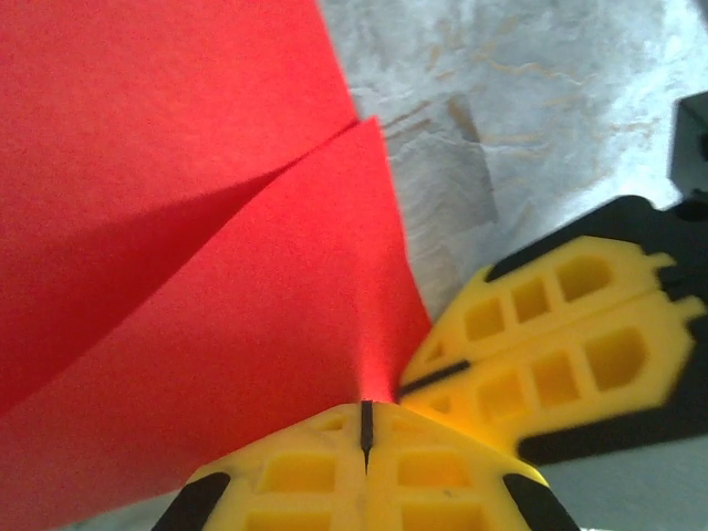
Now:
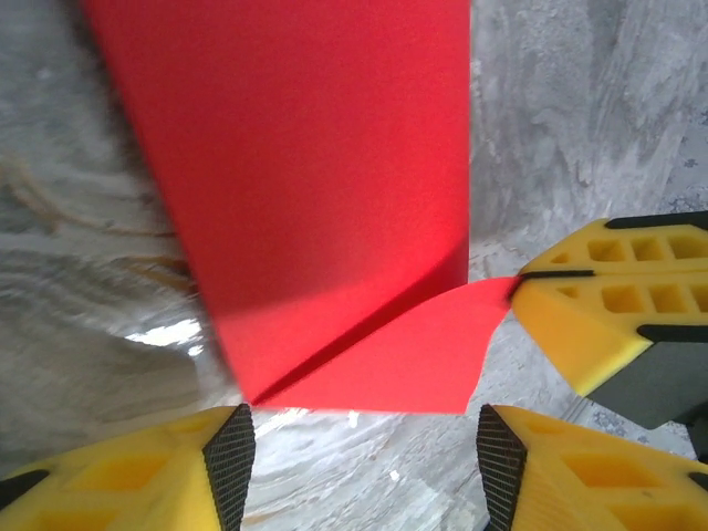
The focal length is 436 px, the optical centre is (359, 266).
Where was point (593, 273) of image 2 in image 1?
moved
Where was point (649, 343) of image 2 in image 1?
moved
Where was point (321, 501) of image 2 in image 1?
out of view
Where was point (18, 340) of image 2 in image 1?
out of view
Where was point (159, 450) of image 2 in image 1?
on the gripper
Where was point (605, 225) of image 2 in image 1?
moved
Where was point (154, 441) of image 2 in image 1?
on the gripper
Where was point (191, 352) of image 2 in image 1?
out of view
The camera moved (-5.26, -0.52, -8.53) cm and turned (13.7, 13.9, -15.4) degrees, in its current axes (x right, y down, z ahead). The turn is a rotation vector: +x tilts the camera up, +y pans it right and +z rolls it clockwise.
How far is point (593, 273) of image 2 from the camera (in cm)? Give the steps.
In image 1: it moved, so can't triangulate
Depth by eye ≈ 13.7 cm
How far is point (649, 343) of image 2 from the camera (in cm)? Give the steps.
In image 1: it moved, so can't triangulate
Depth by eye ≈ 11.7 cm
